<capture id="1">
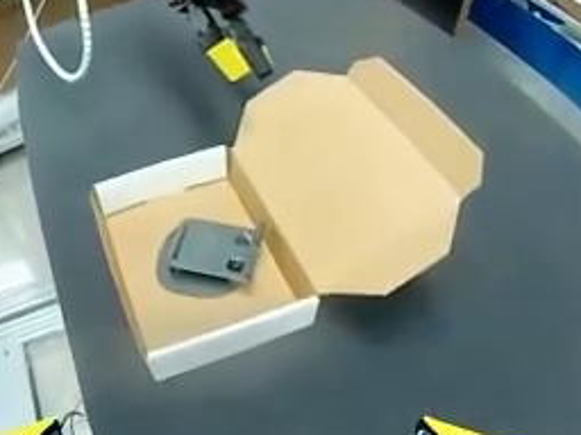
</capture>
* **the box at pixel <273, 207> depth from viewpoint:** 43.1 centimetres
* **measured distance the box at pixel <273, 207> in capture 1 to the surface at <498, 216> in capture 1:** 25.5 centimetres
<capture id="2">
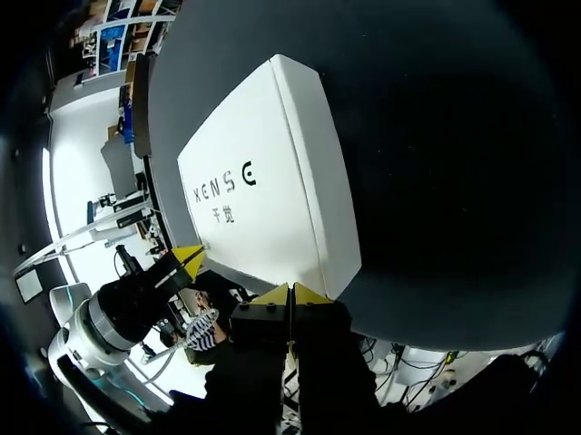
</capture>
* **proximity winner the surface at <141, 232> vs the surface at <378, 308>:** the surface at <378, 308>
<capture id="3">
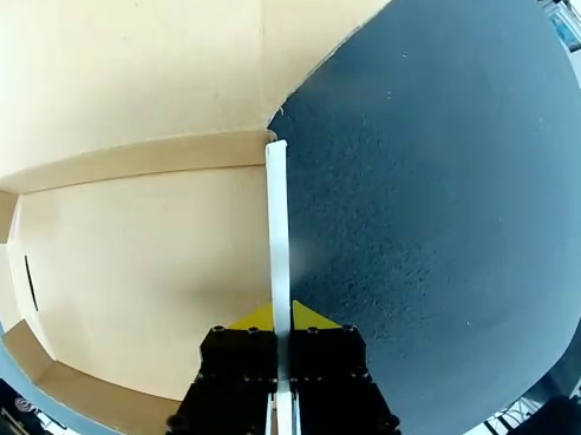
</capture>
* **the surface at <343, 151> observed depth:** 10.9 centimetres
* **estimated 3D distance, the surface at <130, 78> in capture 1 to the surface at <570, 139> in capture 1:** 64.5 centimetres
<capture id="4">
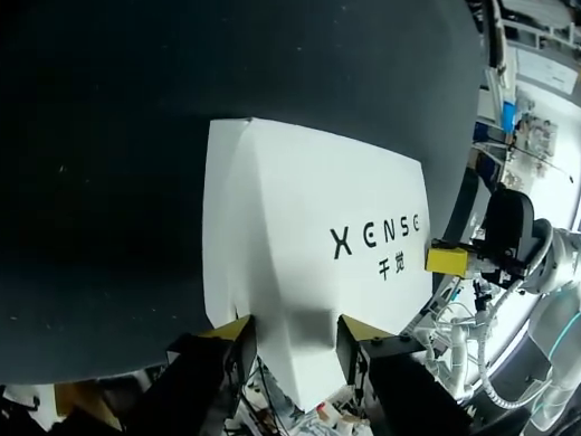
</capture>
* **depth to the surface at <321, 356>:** 10.6 centimetres
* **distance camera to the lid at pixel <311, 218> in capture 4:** 10.4 centimetres
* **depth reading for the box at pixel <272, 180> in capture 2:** 9.7 centimetres
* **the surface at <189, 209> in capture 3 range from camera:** 10.8 centimetres
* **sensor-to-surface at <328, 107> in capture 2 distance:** 10.0 centimetres
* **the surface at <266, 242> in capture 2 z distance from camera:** 11.9 centimetres
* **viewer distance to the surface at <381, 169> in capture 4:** 15.0 centimetres
